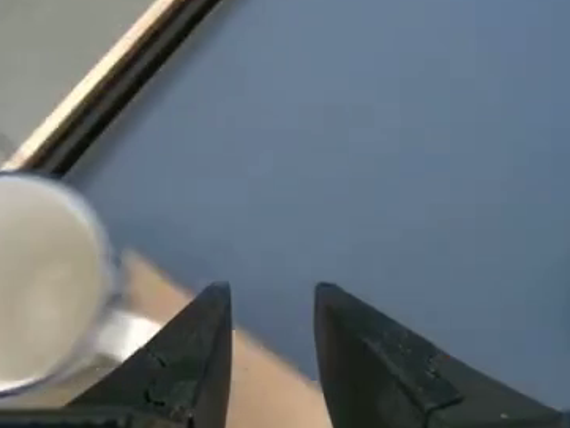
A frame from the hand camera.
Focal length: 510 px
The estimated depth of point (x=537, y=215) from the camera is 371 mm.
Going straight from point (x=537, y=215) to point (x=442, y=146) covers 79 mm.
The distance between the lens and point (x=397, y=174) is 370 mm.
